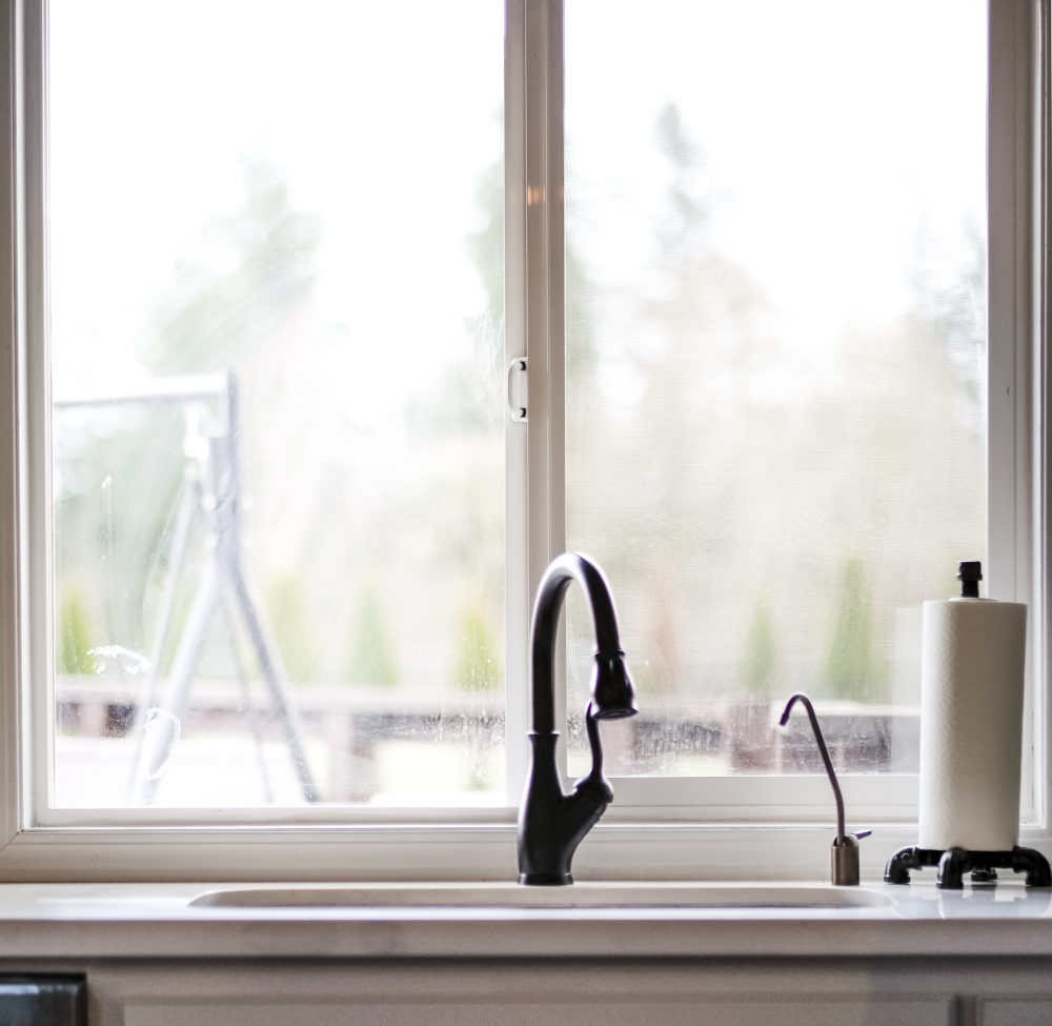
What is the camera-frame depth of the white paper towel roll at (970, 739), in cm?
338.4
